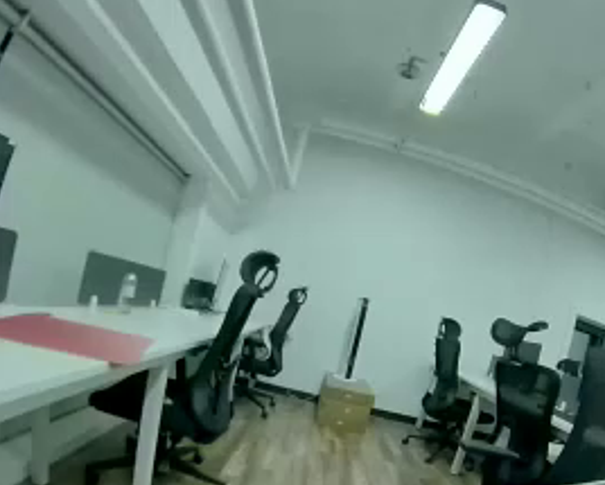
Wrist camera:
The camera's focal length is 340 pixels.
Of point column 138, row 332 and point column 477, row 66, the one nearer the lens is point column 138, row 332.
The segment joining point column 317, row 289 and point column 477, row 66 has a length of 2.47 m.
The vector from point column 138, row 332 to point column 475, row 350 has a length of 3.28 m.
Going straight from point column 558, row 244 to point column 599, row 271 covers 0.68 m.
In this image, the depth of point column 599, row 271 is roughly 3.34 m.
